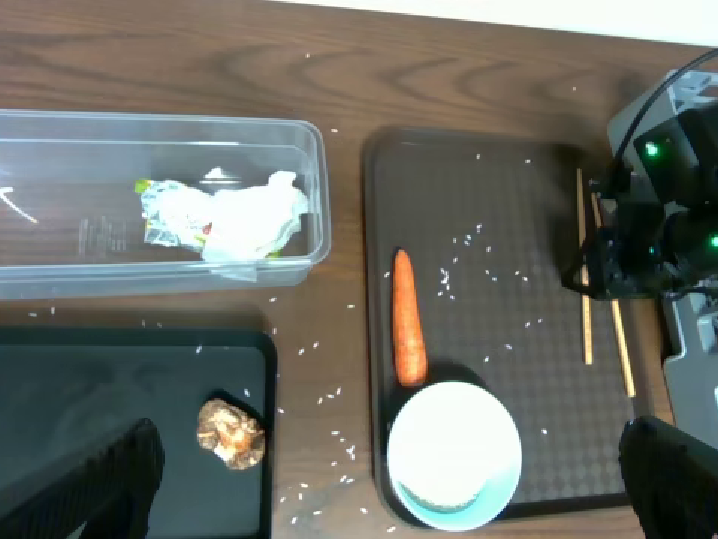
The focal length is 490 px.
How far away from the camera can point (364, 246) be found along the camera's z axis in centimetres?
50.8

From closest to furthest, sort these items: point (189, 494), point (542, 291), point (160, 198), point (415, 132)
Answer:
point (189, 494)
point (160, 198)
point (542, 291)
point (415, 132)

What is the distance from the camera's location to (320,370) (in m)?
0.463

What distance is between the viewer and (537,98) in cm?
61.1

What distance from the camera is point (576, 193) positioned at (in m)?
0.569

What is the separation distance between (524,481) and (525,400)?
7.6 centimetres

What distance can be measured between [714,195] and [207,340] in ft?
1.416

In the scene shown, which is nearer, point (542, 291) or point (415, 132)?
point (542, 291)

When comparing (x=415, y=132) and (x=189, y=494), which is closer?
(x=189, y=494)

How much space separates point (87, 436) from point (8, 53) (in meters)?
0.393

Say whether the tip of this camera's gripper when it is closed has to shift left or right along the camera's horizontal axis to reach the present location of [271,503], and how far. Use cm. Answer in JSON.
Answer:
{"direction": "left", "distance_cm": 8.0}

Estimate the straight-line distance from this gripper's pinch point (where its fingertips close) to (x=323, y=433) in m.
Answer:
0.371

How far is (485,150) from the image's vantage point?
0.567 m

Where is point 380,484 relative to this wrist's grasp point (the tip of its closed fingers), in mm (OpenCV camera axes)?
(14, 160, 342)

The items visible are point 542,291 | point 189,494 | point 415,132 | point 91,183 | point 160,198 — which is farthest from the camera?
point 415,132

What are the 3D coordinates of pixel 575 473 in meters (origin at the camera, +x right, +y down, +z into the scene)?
(0.214, 0.203, 0.464)

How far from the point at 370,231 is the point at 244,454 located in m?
0.243

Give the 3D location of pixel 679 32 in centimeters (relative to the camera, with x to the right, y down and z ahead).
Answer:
(46.7, -34.5, 66.8)

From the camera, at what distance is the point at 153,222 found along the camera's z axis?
1.519 ft

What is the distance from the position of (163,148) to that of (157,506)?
30.3 centimetres

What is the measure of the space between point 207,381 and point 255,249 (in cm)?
12.6

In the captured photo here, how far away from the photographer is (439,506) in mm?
425

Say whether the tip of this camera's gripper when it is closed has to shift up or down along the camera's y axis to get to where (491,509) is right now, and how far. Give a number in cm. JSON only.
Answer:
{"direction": "down", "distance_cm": 17.4}

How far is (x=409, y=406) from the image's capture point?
417mm

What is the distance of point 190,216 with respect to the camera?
0.461 metres

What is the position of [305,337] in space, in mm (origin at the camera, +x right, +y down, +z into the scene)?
(-50, 65, 471)
